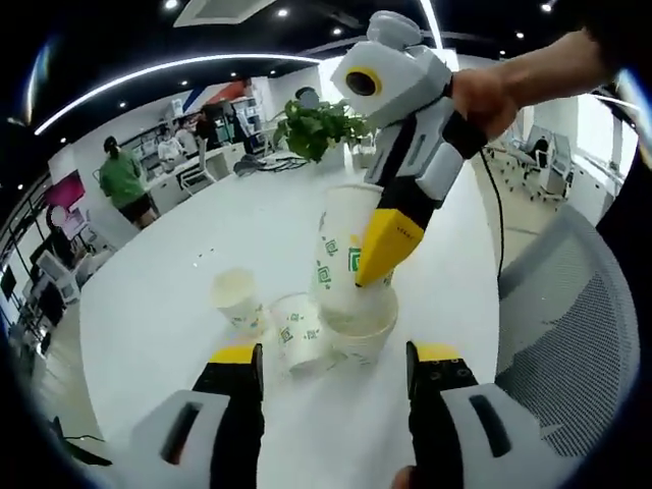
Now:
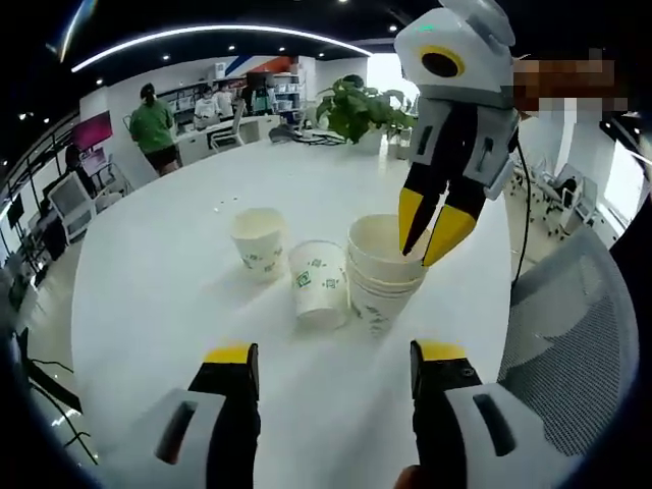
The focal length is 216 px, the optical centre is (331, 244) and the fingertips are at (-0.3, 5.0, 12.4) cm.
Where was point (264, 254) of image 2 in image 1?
[246, 314]
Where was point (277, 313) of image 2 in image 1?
[272, 364]
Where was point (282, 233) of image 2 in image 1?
[257, 294]
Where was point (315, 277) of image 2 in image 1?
[296, 332]
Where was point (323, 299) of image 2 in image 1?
[308, 350]
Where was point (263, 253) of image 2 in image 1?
[245, 314]
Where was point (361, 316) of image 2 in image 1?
[347, 357]
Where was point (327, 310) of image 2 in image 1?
[314, 359]
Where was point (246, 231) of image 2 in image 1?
[225, 298]
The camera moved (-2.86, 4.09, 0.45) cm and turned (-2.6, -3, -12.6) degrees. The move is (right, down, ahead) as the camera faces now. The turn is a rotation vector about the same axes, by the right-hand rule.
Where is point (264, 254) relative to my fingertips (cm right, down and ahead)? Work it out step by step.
Same point in image 1: (246, 314)
Lens distortion: too large to triangulate
Estimated depth ≈ 24.9 cm
Right of the camera ≈ -8.0 cm
Down from the camera ≈ 1.2 cm
From the fingertips = (right, down, depth) − fingertips = (-8.0, 1.2, 24.9) − (-0.3, 5.0, 12.4) = (-7.7, -3.8, 12.5) cm
Between the fingers? no
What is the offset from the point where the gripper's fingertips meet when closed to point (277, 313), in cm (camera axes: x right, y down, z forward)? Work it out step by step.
Same point in image 1: (272, 364)
Lens distortion: too large to triangulate
Estimated depth ≈ 24.8 cm
Right of the camera ≈ -6.6 cm
Down from the camera ≈ 8.4 cm
From the fingertips = (right, down, depth) − fingertips = (-6.6, 8.4, 24.8) − (-0.3, 5.0, 12.4) = (-6.3, 3.4, 12.4) cm
Between the fingers? no
